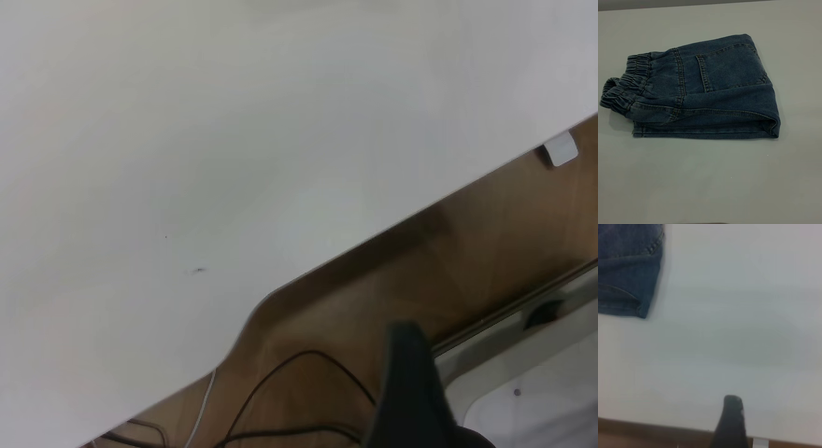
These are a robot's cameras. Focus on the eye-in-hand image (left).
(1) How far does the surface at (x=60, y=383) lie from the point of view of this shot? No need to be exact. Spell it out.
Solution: Thirty-five centimetres
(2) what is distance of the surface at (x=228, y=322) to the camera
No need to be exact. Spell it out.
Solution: Thirty-six centimetres
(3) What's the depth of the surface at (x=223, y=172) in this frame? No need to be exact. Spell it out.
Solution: Thirty-nine centimetres
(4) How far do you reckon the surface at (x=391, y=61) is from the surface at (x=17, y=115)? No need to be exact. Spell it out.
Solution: Twenty-six centimetres
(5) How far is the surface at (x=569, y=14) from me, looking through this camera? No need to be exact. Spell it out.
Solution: Forty-one centimetres
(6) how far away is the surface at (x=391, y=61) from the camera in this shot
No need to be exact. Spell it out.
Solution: Forty centimetres
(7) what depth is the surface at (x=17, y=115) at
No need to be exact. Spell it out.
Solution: Thirty-nine centimetres
